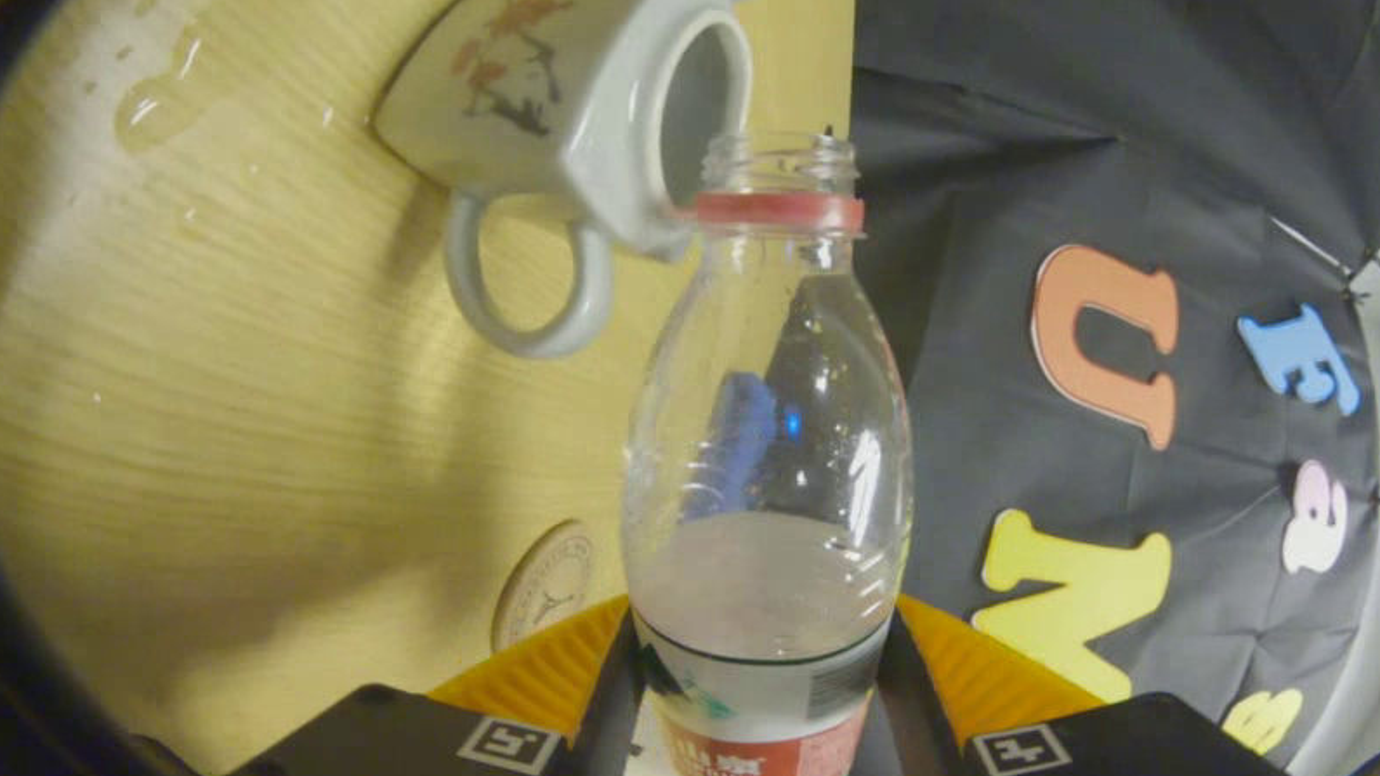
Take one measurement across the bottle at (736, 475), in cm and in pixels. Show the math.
True span ≈ 5.4 cm
Edges: (625, 475), (910, 475)
Apparent span = 910 - 625 = 285 px
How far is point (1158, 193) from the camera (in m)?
0.904
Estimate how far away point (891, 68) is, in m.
0.949
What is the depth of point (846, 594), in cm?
9.6
